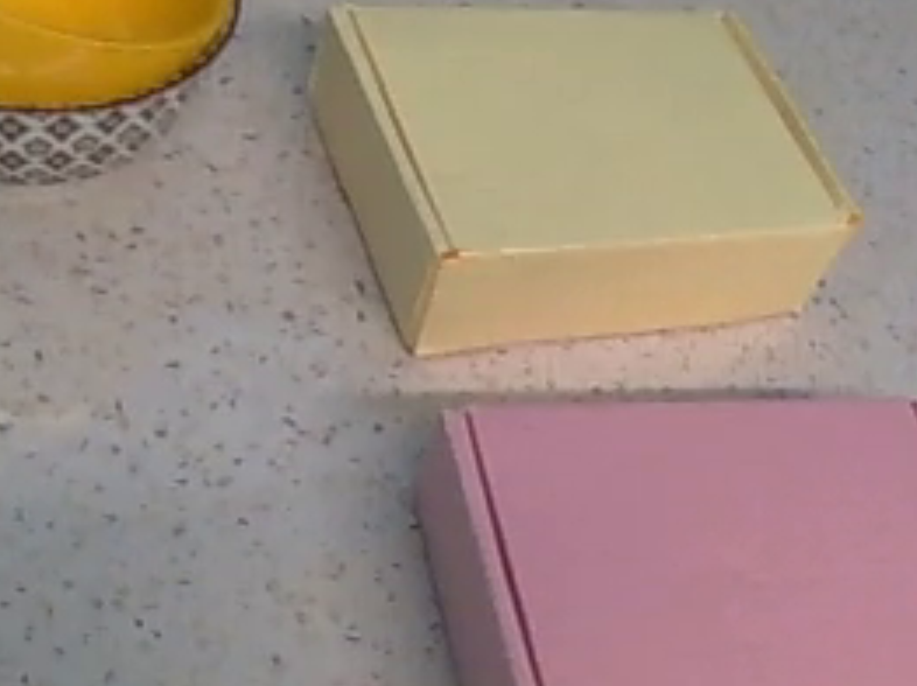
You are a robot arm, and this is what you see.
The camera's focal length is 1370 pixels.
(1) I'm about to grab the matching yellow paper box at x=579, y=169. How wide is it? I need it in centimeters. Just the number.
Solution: 15.8
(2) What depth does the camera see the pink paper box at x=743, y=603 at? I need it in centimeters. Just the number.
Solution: 34.7
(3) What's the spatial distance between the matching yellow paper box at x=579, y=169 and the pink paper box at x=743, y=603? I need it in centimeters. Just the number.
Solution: 14.8
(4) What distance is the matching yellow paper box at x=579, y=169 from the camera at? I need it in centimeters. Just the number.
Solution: 41.2
